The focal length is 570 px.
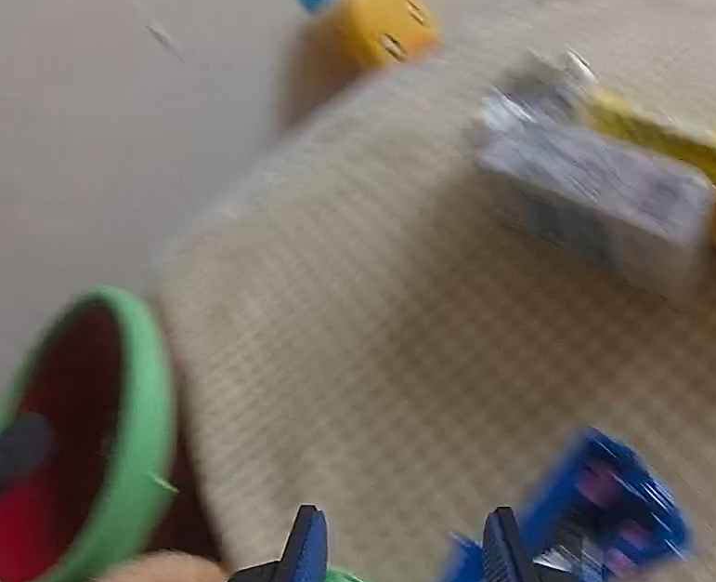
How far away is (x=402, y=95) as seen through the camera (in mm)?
416

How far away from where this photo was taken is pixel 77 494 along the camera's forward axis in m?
0.47

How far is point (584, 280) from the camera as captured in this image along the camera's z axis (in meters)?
0.26

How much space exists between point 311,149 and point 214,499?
26.6cm

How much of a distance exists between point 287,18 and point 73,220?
0.39 m

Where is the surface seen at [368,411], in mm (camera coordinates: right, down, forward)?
(5, 58, 274)

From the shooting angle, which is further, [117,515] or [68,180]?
[68,180]

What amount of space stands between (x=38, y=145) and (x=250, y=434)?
44.1 centimetres

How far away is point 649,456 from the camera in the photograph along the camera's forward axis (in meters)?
0.20

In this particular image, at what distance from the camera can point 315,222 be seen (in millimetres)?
377

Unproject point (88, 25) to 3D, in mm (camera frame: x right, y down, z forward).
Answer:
(-297, -303, 535)

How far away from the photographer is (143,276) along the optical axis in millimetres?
673

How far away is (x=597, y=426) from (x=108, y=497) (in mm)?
257

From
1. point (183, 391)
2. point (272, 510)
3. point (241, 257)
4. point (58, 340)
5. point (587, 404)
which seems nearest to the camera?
point (587, 404)

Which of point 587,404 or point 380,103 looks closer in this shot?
point 587,404

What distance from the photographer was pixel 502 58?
1.277 ft

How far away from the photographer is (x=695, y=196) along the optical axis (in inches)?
7.75
